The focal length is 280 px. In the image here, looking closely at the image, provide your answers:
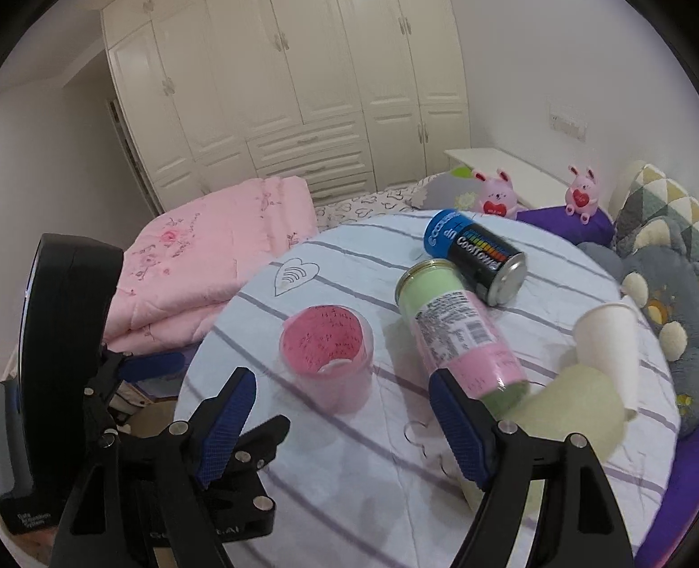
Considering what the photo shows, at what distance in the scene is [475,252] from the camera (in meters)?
0.248

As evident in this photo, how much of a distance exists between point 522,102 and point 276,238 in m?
1.471

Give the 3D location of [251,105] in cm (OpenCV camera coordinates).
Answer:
(-60.7, -114.6, 141.7)

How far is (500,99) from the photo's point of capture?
1.209 metres

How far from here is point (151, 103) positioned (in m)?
1.204

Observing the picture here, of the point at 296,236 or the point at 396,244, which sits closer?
the point at 396,244

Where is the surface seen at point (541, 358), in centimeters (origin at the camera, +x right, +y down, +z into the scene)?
(17.6, 6.4, 20.2)

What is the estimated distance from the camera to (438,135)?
5.602 ft

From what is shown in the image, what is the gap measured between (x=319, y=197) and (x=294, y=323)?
5.941 ft

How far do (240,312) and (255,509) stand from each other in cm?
27.2

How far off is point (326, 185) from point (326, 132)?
1.258ft

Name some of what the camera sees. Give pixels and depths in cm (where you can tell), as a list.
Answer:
- green-and-pink labelled canister (458, 334): 17.1 cm
- folded pink quilt (211, 258): 78.3 cm
- blue-and-black CoolTowel can (474, 258): 24.9 cm
- pale green cup (575, 411)
- white paper cup (611, 348)

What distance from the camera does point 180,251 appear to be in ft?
2.788

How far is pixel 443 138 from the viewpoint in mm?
1724

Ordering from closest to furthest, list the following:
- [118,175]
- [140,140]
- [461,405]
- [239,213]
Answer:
1. [461,405]
2. [239,213]
3. [140,140]
4. [118,175]

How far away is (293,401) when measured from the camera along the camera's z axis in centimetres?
21.9

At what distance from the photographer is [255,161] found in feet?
5.425

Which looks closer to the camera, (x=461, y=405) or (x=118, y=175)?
(x=461, y=405)
